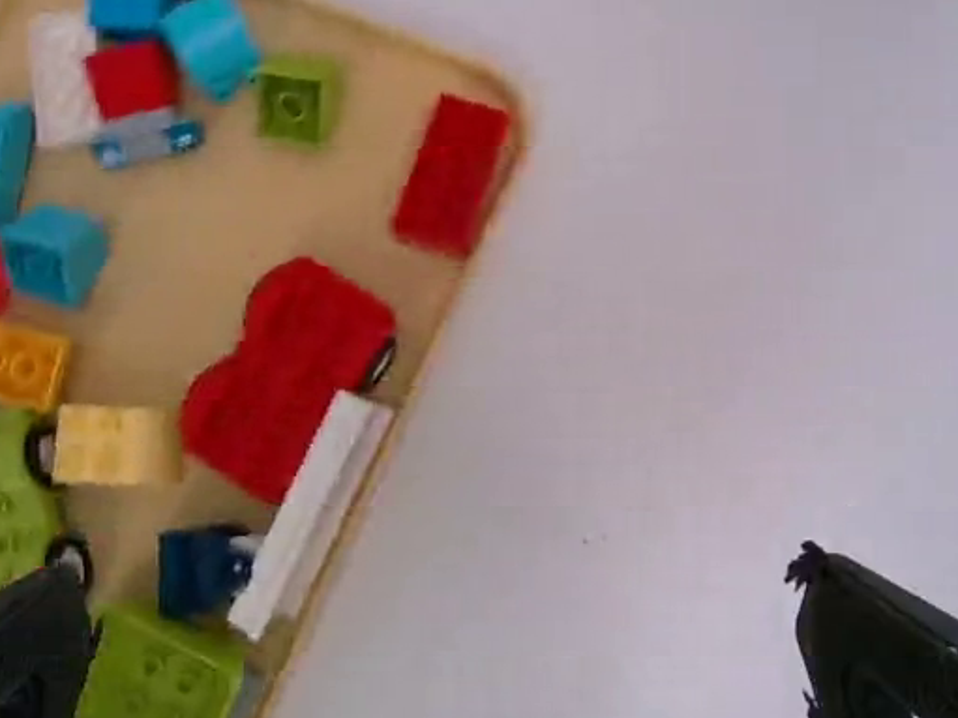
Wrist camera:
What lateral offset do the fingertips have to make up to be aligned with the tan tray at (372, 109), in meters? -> 0.033 m left
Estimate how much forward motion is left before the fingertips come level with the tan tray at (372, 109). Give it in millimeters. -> around 280 mm
